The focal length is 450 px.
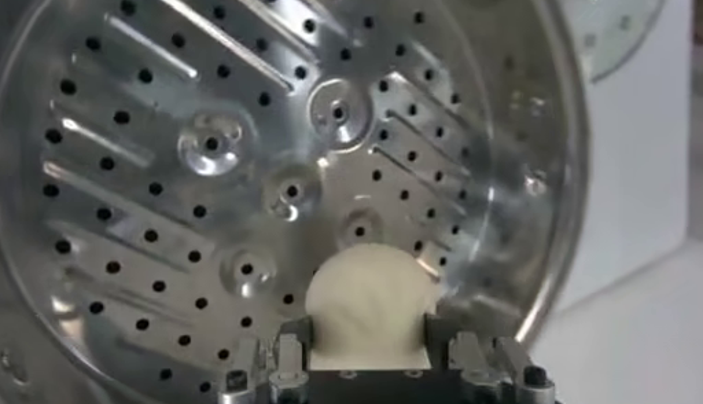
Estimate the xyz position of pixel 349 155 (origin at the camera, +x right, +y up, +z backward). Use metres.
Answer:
(-0.001, 0.027, -0.271)

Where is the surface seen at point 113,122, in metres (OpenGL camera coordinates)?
(-0.114, 0.038, -0.217)

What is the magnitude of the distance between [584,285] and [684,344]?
5.10 inches

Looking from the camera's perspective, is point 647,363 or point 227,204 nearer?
point 227,204

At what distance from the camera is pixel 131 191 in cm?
22.7

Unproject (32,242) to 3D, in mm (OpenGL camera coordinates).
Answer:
(-148, -19, -206)

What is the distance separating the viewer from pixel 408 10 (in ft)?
0.876

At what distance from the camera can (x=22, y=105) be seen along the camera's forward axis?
196 mm

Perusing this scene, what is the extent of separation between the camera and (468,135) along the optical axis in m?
0.303

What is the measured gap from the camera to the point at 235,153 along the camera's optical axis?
244 mm

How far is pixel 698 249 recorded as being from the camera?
2.172 feet

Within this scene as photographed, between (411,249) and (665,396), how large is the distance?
1.135 ft

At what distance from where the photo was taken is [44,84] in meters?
0.200

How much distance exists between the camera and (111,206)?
0.734 ft

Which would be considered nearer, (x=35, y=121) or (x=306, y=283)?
(x=35, y=121)

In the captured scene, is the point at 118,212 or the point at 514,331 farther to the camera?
the point at 514,331

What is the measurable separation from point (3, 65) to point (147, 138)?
6.2 cm

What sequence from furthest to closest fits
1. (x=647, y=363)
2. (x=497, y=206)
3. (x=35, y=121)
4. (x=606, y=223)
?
(x=606, y=223) > (x=647, y=363) > (x=497, y=206) > (x=35, y=121)

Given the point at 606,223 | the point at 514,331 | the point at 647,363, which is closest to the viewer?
the point at 514,331

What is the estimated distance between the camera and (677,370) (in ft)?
1.527

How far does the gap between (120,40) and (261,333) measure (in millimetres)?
174

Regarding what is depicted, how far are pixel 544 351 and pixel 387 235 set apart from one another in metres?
0.361

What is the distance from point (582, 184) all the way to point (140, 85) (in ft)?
0.785
